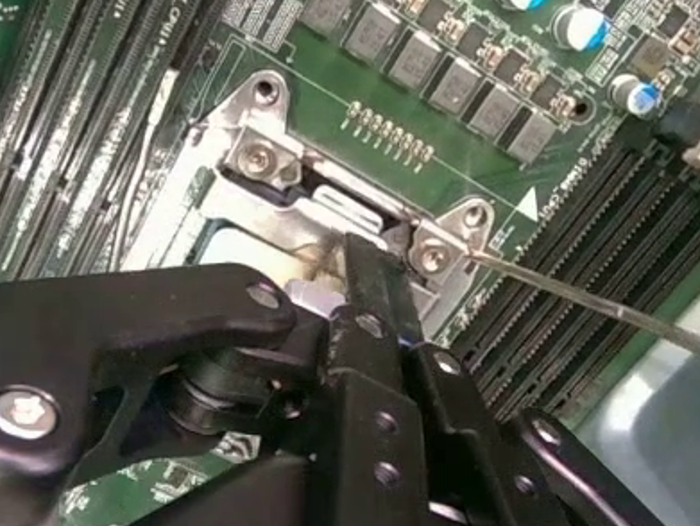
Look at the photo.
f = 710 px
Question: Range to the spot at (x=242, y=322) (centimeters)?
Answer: ~10.4cm

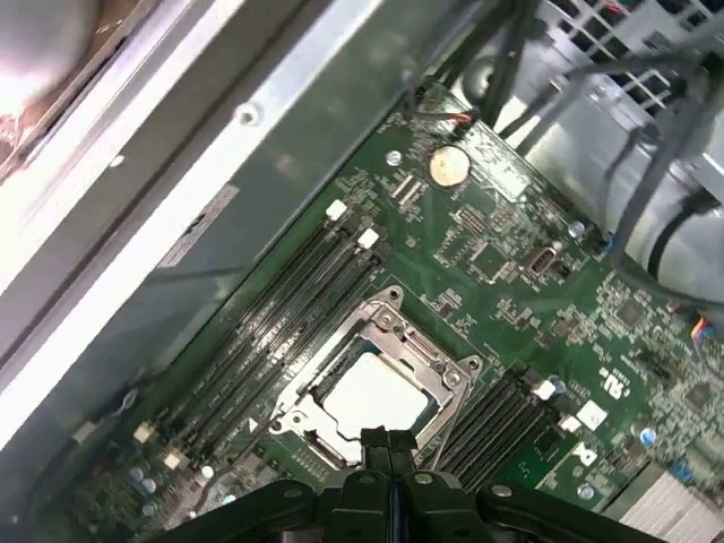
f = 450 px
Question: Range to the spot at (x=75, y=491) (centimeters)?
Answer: ~24.5cm

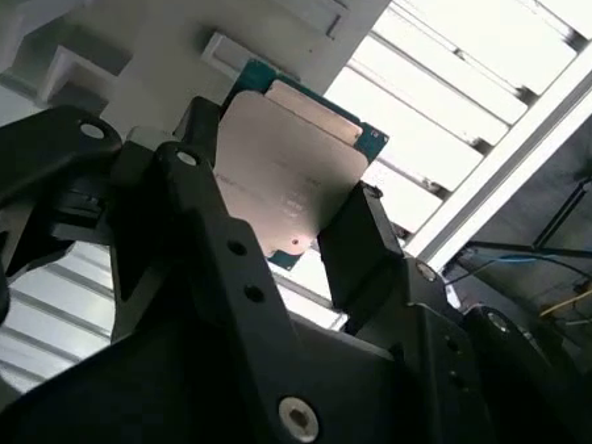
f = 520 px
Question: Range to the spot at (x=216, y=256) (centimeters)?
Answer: ~8.1cm

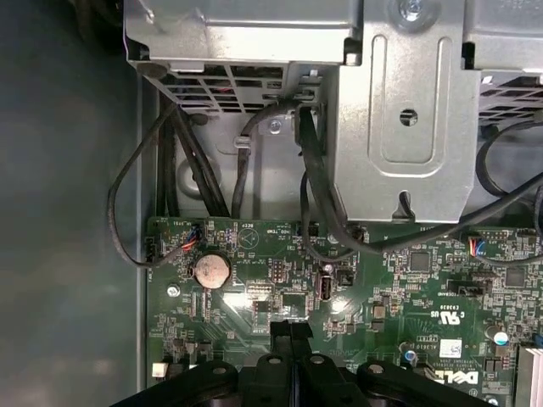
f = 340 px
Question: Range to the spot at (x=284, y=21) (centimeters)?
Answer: ~11.3cm

